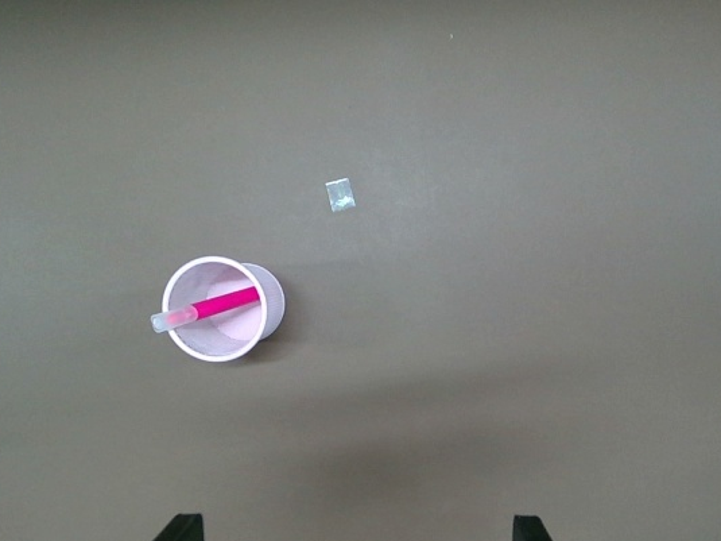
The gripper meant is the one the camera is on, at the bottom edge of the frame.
Seen from my wrist camera, is the cup above or below my line, and how far? Answer in a sentence.
Answer:
Offset is 23 millimeters up.
Forward gap along the gripper's pointing direction between gripper tips and the small pale scrap located at x=340, y=192? Tell me briefly.
Answer:
About 377 millimeters along the axis.
Aligning with the small pale scrap located at x=340, y=192. Lateral correction? Vertical correction? Answer in a sentence.
Answer:
44 millimeters left and 168 millimeters up should do it.
Sideways adjustment for the pink marker? Tell me briefly.
Answer:
Around 179 millimeters left.
Along the line the hand is pointing, how far ahead of the fingertips does the pink marker lie? Tell me briefly.
Answer:
Roughly 278 millimeters.
How far sideways must you move the gripper to be aligned with the cup? Tell me briefly.
Answer:
162 millimeters left, roughly.
